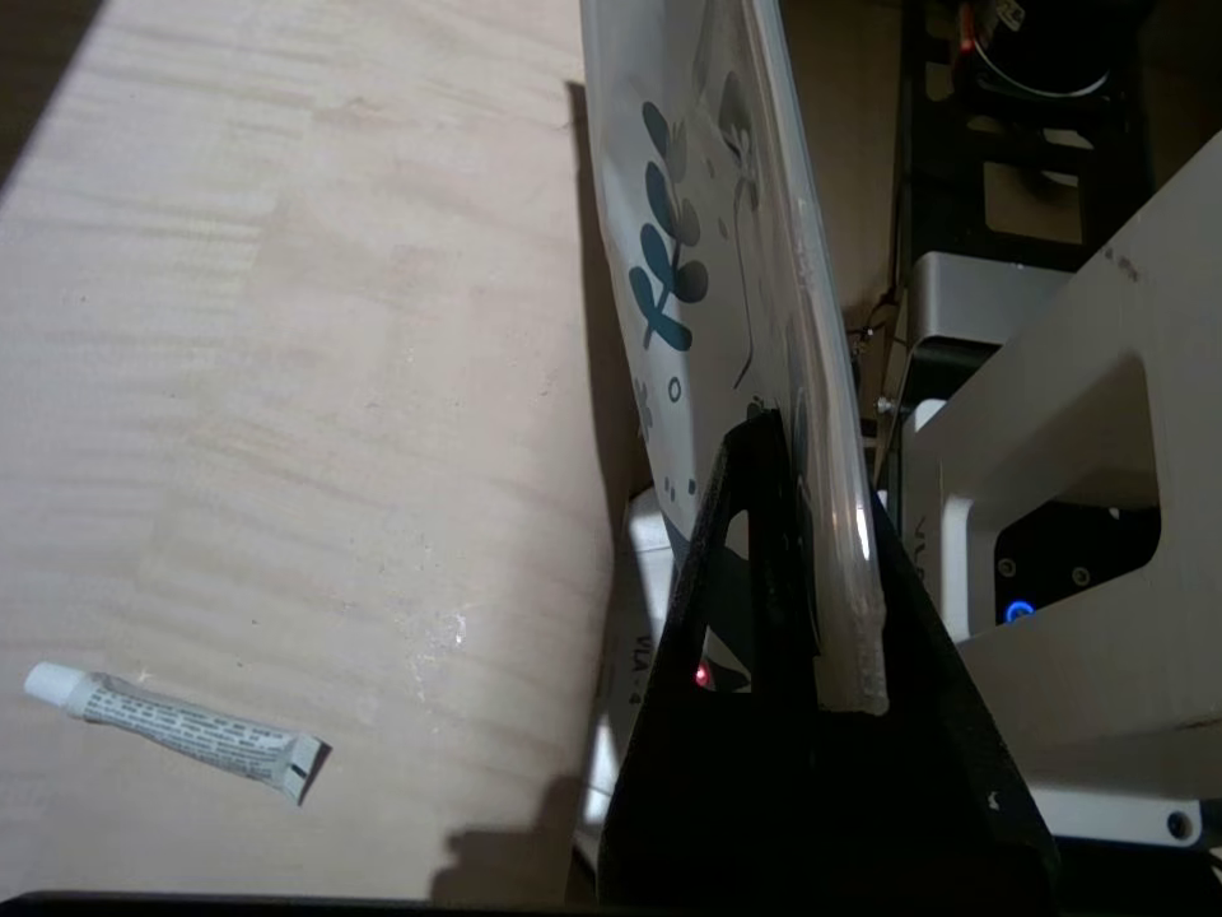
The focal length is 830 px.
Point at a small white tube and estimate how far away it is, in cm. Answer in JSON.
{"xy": [181, 732], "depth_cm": 20.6}
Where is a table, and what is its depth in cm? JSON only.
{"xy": [278, 382], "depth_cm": 25.3}
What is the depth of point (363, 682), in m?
0.230
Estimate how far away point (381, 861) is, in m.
0.217
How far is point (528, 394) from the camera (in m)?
0.269
